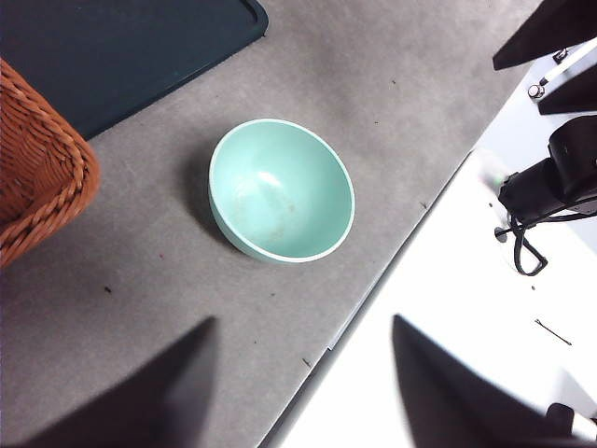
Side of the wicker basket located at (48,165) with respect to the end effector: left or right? Left.
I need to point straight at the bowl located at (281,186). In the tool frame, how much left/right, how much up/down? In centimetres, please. 2.3 centimetres left / 2.8 centimetres down.
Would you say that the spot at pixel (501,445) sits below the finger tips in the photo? Yep.
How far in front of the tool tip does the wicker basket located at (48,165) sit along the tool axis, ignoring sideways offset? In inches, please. 6.2 inches.
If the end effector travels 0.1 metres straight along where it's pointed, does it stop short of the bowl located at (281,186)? Yep.
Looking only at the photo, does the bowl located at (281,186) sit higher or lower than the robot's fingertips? Higher.
